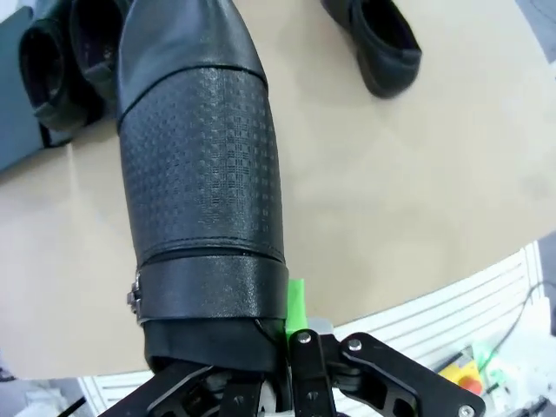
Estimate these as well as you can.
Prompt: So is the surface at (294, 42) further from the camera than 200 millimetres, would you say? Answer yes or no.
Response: yes

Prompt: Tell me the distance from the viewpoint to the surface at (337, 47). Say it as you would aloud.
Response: four hundred fourteen millimetres

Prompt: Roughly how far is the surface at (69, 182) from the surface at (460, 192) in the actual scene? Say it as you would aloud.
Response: five hundred seventy-seven millimetres

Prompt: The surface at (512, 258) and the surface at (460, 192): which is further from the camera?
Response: the surface at (512, 258)

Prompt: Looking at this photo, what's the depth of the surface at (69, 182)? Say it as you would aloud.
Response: four hundred one millimetres

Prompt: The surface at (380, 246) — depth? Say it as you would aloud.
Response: four hundred three millimetres

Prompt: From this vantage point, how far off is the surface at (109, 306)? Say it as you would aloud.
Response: three hundred ninety-four millimetres

